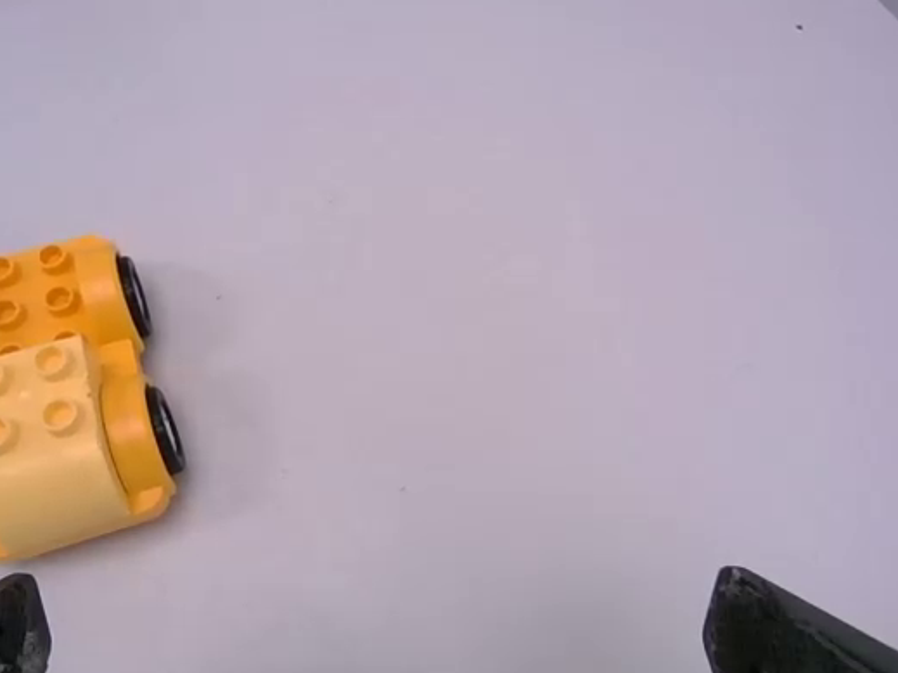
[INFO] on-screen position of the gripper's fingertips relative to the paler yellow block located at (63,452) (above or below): below
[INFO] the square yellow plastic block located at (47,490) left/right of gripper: left
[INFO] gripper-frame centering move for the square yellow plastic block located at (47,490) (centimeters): 8.2 left, 3.0 down
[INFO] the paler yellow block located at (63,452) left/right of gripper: left
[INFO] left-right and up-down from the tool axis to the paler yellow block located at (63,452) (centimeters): 7.9 left, 2.1 down
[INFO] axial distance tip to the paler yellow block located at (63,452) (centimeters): 7.1
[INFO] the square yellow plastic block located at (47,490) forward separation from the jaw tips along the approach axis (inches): 2.6
